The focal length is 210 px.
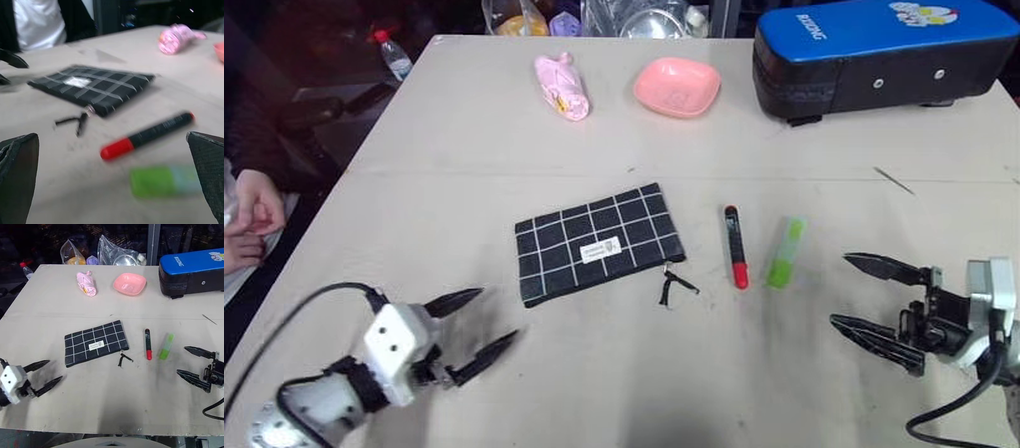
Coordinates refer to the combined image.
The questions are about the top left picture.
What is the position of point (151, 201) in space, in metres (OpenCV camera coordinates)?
(0.031, 0.072, 0.171)

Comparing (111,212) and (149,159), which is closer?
(111,212)

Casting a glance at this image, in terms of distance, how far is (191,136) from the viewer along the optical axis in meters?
0.100

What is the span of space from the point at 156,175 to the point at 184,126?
0.095 metres

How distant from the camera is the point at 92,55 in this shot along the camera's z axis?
603mm

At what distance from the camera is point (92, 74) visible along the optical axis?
0.408m

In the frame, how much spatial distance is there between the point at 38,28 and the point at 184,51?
0.600m

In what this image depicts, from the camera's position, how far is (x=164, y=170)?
0.186m

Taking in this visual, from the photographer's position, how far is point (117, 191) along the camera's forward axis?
0.182 metres

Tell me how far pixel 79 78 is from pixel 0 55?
176mm

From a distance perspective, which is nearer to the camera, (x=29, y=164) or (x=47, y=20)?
(x=29, y=164)

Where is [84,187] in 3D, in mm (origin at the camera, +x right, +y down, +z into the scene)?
(-25, 68, 188)

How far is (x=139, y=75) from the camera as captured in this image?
1.240 feet

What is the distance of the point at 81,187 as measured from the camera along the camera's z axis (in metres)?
0.187

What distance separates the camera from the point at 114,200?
0.174 m

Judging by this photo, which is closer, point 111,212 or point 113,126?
point 111,212

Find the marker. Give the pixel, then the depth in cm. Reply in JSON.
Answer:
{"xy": [147, 135], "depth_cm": 23.2}

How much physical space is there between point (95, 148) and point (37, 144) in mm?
147
